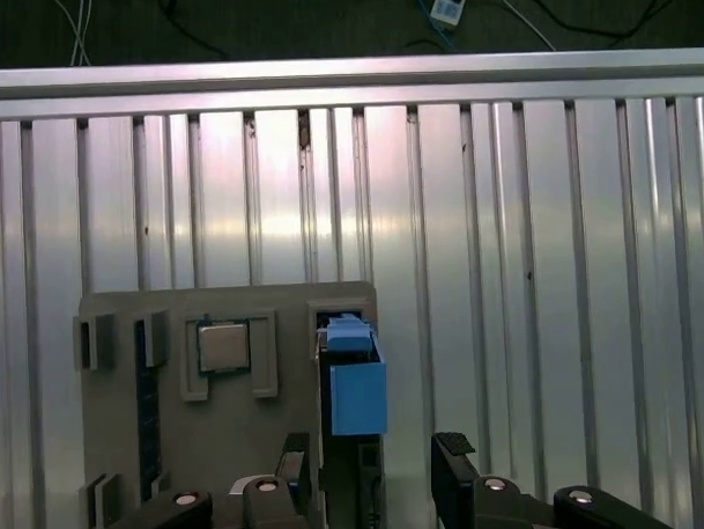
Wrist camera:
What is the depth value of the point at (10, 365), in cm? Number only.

31.4

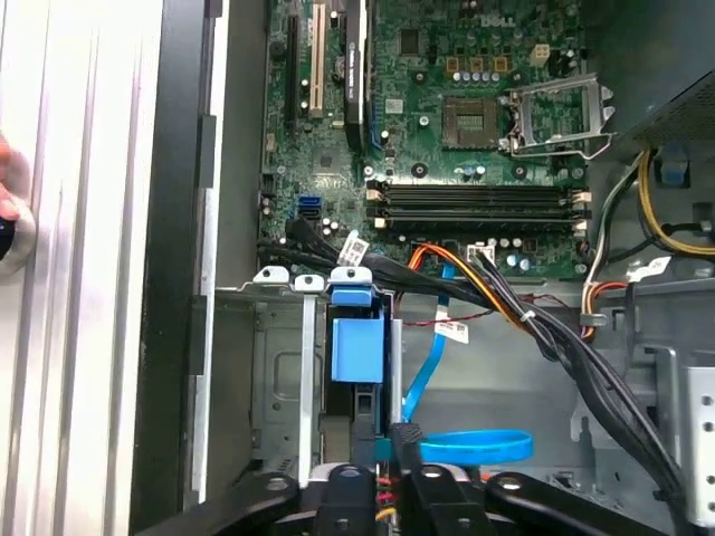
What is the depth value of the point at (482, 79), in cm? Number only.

33.9

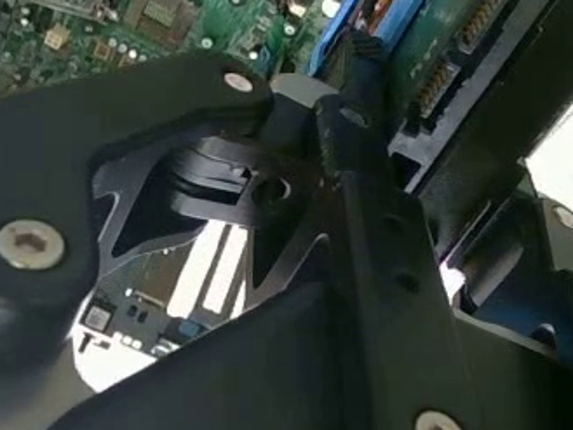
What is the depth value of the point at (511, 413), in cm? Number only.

7.9

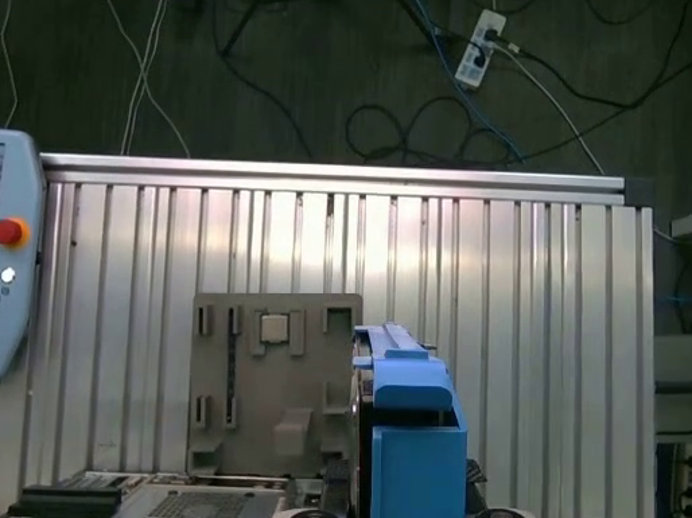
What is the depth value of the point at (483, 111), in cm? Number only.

156.3

